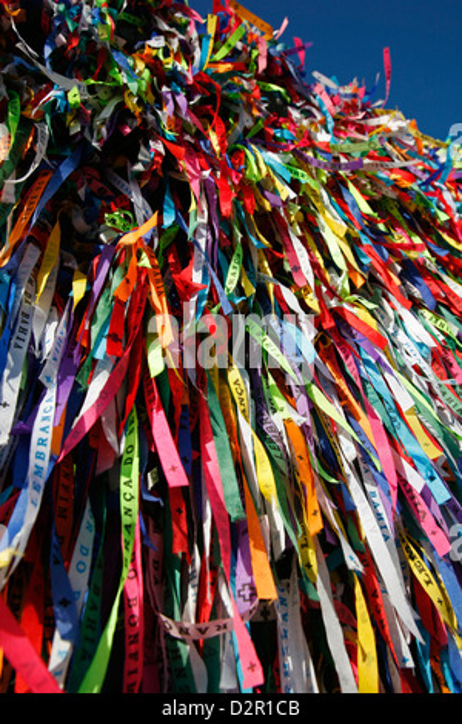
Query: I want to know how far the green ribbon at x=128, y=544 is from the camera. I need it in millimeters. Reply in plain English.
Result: Looking through the camera, the green ribbon at x=128, y=544 is about 399 millimeters away.
